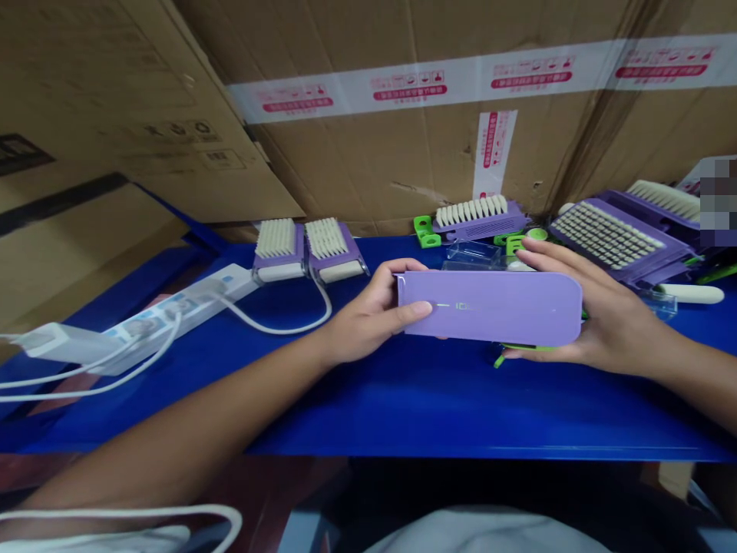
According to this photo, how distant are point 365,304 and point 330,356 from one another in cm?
6.0

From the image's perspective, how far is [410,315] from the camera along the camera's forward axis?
0.191 meters

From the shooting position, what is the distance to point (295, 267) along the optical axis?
15.72 inches

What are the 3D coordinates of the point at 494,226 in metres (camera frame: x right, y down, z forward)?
(0.189, -0.102, 0.335)

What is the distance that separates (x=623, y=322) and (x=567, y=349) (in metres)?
0.046

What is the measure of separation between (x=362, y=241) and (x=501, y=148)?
28.4 centimetres

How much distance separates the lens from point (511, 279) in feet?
0.537

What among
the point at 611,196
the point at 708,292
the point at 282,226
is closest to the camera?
the point at 708,292

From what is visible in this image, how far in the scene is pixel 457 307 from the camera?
184 mm

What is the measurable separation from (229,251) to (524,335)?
0.555 metres

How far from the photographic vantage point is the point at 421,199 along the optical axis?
39.2 cm

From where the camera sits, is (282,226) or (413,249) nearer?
(413,249)

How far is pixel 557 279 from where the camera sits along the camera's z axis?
148 mm

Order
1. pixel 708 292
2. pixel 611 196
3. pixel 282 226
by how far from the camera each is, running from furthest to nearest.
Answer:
pixel 282 226
pixel 611 196
pixel 708 292

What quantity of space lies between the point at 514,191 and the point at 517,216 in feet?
0.225

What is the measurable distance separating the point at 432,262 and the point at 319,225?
20.1cm

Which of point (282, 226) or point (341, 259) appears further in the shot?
point (282, 226)

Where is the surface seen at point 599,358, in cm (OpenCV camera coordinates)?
(17.0, 8.1, 14.8)

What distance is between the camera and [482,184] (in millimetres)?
350

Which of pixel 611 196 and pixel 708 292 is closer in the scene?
pixel 708 292

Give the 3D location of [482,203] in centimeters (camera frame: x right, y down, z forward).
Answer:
(17.3, -14.9, 34.4)

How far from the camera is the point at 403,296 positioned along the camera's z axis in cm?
21.0

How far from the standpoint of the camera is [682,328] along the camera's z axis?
0.740 feet
